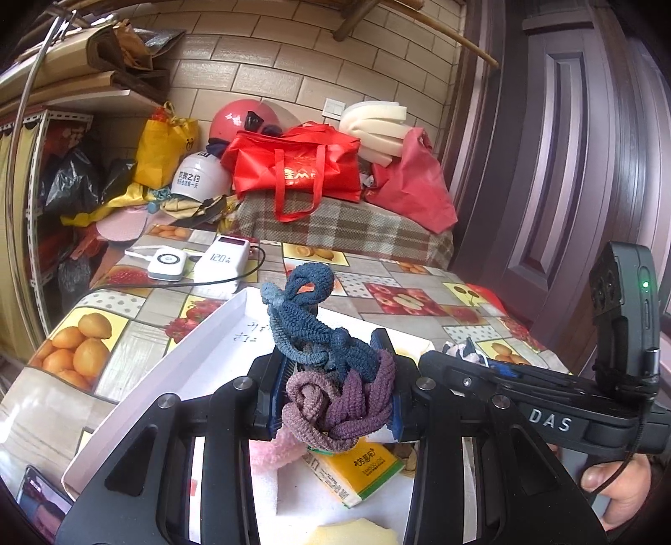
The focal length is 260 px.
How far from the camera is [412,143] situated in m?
0.715

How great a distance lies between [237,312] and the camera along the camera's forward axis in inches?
11.61

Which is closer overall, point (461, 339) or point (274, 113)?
point (461, 339)

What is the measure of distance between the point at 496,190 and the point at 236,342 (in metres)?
1.009

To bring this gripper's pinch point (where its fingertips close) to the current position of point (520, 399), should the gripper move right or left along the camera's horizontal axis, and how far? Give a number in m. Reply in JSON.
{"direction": "right", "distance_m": 0.078}

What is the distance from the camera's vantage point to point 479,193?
805 millimetres

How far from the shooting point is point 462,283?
71.5 centimetres

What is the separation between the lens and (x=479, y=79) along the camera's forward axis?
0.723m

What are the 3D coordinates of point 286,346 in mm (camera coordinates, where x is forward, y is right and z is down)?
(82, -15, 24)

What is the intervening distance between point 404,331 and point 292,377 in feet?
1.140

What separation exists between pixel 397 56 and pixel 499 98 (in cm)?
51.6

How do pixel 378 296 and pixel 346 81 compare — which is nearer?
pixel 378 296

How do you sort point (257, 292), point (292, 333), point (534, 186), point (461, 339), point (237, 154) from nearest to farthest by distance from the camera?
point (292, 333) → point (257, 292) → point (461, 339) → point (237, 154) → point (534, 186)

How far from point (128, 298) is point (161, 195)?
56.7 cm

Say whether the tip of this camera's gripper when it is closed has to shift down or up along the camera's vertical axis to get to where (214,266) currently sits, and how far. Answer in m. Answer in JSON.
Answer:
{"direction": "up", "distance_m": 0.046}

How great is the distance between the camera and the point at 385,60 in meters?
0.857

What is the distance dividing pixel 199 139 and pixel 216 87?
9.15 inches

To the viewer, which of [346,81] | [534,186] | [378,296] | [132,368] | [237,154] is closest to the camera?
[132,368]

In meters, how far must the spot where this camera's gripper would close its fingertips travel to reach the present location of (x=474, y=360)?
0.106

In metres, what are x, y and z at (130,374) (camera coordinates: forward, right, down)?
(0.173, -0.188, 0.093)

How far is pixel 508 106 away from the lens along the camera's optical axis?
0.681m

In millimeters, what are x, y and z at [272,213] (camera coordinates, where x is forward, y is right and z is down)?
(707, -168, -174)

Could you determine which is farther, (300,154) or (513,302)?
(513,302)

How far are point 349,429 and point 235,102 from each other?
0.915 meters

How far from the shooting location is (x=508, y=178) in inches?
31.92

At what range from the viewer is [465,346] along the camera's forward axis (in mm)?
160

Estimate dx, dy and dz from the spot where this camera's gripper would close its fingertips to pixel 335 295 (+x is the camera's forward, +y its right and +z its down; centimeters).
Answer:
(32.0, 0.6, 0.2)
